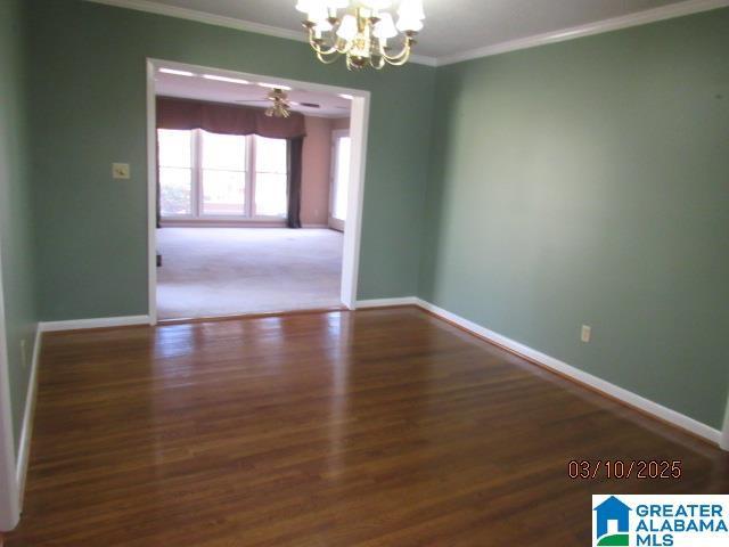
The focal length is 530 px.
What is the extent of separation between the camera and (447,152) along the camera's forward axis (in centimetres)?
502

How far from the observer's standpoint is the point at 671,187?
3.15m

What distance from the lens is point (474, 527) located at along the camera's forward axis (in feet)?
7.08

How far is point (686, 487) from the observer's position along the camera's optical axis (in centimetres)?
253

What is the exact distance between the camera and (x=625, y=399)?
3.46m

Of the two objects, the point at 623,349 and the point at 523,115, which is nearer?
the point at 623,349

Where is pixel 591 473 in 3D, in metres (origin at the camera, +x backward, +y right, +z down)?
(-2.60, 1.11, 0.97)

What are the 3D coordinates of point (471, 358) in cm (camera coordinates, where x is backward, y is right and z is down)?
(-412, 82, 66)

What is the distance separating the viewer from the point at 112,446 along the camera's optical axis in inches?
102

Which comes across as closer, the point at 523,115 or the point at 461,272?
the point at 523,115

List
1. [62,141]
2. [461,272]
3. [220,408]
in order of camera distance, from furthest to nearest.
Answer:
[461,272] → [62,141] → [220,408]

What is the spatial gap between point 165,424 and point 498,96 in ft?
11.5

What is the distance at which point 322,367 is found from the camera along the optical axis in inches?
148

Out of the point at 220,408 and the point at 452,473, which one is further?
the point at 220,408

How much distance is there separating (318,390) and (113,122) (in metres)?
2.51

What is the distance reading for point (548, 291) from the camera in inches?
158

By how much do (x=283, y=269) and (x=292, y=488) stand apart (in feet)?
15.6

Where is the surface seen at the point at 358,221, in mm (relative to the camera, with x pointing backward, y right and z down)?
(-5062, -59, -492)

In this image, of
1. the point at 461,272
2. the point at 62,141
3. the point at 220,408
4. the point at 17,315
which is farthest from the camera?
the point at 461,272

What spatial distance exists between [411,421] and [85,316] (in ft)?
9.05

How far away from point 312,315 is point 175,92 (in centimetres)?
584

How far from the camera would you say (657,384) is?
328 centimetres

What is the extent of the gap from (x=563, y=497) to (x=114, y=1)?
4.19m
